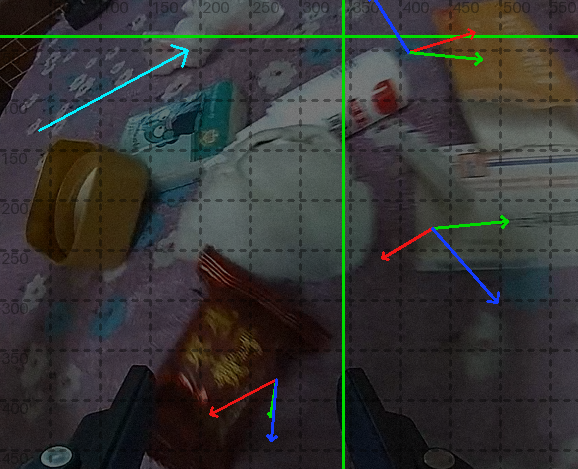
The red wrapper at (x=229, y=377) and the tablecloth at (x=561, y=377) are 11 cm apart.
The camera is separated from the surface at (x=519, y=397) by 11 cm.
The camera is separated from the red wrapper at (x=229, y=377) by 12 cm.
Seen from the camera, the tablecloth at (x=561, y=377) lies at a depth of 11 cm.
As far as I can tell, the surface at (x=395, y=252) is 15 cm from the camera.
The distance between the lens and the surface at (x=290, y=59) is 24 cm.
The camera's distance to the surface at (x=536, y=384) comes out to 11 cm.
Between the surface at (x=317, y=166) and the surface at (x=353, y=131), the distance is 6 cm.
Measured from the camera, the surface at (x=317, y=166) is 14 cm away.
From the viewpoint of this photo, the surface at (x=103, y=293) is 20 cm away.
